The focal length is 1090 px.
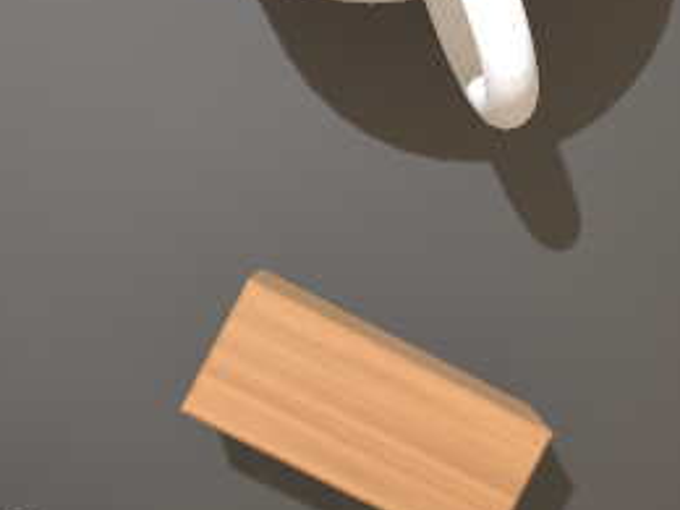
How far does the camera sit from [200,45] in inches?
10.09

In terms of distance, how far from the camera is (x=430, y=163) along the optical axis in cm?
25.7

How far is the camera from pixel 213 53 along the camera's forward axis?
0.841 feet

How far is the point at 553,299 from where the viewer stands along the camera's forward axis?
0.258 meters

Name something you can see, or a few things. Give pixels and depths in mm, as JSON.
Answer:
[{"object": "block", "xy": [370, 414], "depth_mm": 224}]

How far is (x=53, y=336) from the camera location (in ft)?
0.853
